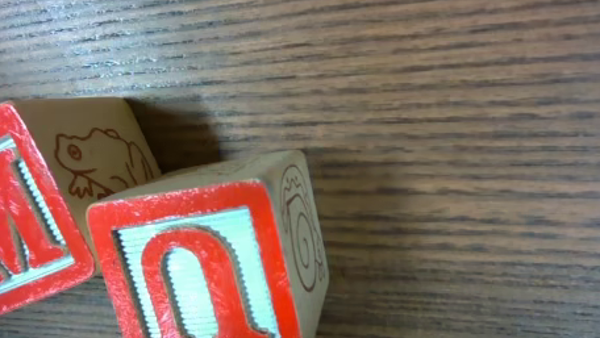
Give me the range from the camera to the point at x=34, y=284. Measure in millimetres.

~68 mm

For this image, determine the depth of the point at x=455, y=286. Measure in millimetres.

~87 mm

So how far away from us is the point at x=434, y=163 in this picture? Measure in millimetres.

~83 mm

